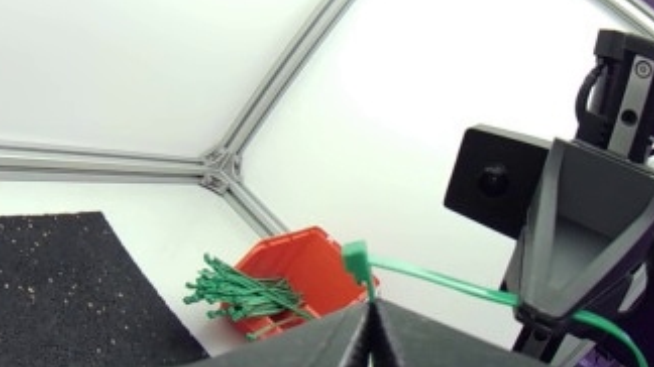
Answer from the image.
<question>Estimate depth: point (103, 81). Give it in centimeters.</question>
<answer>60.7 centimeters</answer>
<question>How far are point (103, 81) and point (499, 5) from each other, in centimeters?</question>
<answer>67.5 centimeters</answer>
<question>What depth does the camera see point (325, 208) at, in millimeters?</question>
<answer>878 millimeters</answer>
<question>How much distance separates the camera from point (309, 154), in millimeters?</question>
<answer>892 millimeters</answer>
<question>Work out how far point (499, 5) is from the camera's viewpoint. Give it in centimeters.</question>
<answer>74.3 centimeters</answer>
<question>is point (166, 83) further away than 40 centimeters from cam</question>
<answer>yes</answer>
